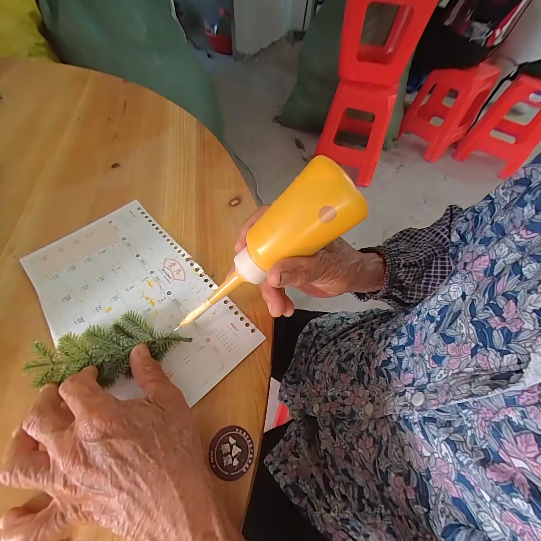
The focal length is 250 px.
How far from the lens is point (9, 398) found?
210 mm

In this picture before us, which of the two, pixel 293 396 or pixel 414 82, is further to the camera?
pixel 414 82

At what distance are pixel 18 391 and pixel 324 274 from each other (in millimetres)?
273

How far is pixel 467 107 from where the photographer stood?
1237 mm

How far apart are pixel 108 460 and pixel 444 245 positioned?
36.1cm

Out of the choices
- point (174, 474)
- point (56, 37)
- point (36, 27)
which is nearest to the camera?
point (174, 474)

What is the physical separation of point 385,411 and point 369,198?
50.99 inches

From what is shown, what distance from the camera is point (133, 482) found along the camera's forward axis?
5.90 inches

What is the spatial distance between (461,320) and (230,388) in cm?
19.9

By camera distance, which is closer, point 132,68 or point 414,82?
point 132,68

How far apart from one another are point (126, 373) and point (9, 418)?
0.09 meters

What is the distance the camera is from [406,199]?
4.334 ft

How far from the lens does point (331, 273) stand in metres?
0.20

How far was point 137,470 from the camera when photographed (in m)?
0.15

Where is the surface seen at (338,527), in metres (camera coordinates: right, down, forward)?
(0.083, 0.315, 0.310)

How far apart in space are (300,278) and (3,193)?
41.9 centimetres

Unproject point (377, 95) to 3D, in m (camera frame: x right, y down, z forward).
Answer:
(0.432, -0.712, 1.027)

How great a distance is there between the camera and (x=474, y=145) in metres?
1.38

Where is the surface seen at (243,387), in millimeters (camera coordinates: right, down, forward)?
(-24, 104, 224)

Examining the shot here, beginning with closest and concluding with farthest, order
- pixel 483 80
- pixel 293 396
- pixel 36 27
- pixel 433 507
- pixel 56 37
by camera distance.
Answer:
1. pixel 433 507
2. pixel 293 396
3. pixel 36 27
4. pixel 56 37
5. pixel 483 80

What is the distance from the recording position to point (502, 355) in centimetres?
16.2

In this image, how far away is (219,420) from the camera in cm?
21.0

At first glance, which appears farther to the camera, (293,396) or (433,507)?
(293,396)
